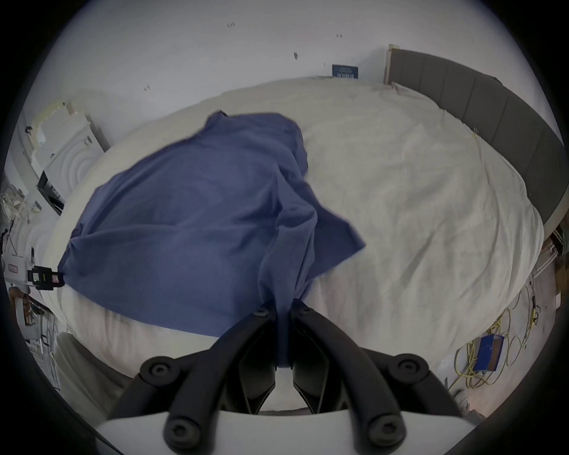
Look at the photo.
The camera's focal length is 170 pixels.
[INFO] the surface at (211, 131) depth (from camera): 30.6 cm
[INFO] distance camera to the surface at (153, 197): 22.7 cm
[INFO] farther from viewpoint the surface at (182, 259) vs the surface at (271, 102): the surface at (271, 102)
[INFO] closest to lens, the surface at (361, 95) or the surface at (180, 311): the surface at (180, 311)
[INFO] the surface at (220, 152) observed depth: 25.9 cm
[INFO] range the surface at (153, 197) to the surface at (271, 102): 42.1 cm
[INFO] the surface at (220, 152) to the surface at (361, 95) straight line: 54.4 cm
